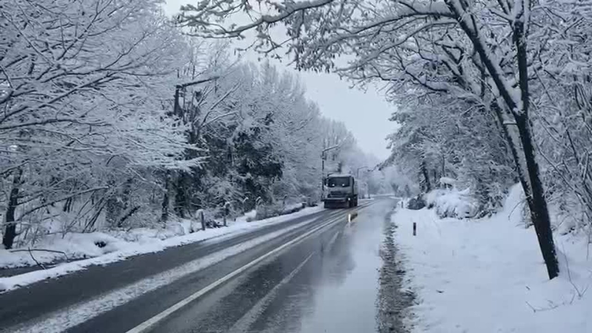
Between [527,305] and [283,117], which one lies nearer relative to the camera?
[527,305]

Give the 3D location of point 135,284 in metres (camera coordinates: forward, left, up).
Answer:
(8.88, 3.10, -2.28)

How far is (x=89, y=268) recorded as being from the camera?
10773mm

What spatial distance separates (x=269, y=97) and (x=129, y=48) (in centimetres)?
3300

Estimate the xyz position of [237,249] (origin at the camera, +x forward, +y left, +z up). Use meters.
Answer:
(14.59, 1.84, -2.65)

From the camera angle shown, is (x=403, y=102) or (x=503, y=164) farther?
(x=503, y=164)

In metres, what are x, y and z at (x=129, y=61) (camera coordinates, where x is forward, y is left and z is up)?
(10.55, 3.82, 2.41)

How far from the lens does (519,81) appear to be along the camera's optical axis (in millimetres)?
7246

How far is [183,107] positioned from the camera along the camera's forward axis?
89.3ft

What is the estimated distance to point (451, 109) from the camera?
1695 centimetres

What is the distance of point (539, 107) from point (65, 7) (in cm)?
947

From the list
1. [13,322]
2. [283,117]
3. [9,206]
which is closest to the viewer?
[13,322]

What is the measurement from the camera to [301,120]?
173ft

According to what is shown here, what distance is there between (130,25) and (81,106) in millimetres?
3453

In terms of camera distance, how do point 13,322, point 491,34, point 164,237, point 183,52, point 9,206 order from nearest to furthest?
point 13,322 < point 491,34 < point 9,206 < point 164,237 < point 183,52

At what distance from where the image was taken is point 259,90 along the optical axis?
4253cm

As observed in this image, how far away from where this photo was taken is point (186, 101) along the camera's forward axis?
28.7 metres

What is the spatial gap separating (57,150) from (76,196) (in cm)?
406

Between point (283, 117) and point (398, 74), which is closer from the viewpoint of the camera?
point (398, 74)

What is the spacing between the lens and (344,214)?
3738 centimetres

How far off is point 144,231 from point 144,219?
214 cm

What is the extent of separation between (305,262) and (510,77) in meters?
7.35

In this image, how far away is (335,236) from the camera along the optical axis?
65.1 feet
